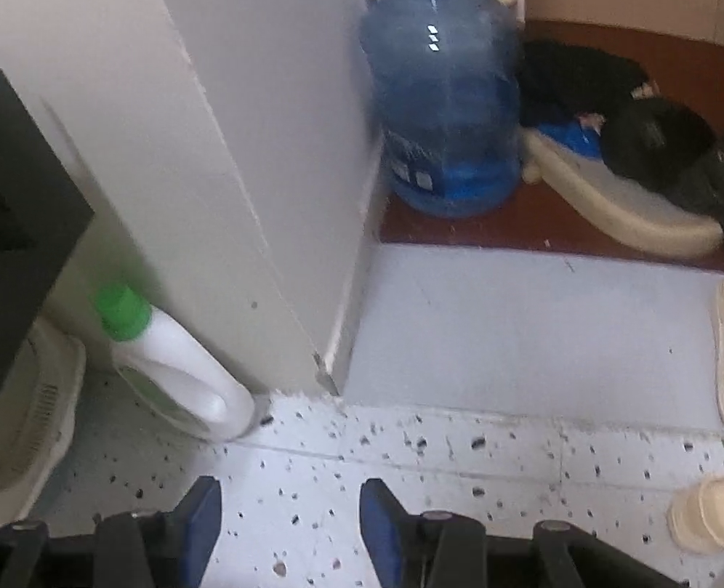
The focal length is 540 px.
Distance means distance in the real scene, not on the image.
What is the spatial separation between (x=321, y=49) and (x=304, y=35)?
0.07 metres

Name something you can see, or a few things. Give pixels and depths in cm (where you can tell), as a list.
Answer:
- blue water jug (439, 91)
- white bin (32, 418): 63.8 cm
- white detergent bottle (170, 368): 59.8 cm

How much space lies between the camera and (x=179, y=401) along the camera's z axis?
2.098 ft

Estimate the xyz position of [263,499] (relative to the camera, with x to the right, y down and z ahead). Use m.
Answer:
(-0.124, 0.263, 0.652)

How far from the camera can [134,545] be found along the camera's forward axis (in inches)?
2.92

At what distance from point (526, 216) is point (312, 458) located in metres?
0.54

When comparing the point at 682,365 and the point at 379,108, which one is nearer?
the point at 682,365

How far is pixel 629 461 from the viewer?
1.983 feet

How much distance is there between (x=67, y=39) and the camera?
1.130 feet

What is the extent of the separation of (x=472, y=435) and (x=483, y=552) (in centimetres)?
61.4

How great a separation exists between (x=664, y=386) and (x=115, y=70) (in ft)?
2.40

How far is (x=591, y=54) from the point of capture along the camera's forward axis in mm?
1051

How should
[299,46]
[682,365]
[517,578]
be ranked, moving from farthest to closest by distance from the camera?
[682,365] > [299,46] > [517,578]

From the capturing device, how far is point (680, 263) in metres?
0.79

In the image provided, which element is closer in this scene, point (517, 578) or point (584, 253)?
point (517, 578)

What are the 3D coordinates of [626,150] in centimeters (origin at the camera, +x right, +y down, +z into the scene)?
(48.0, -26.9, 87.4)

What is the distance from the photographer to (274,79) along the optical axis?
50.4 centimetres

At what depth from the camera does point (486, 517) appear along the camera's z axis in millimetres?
595
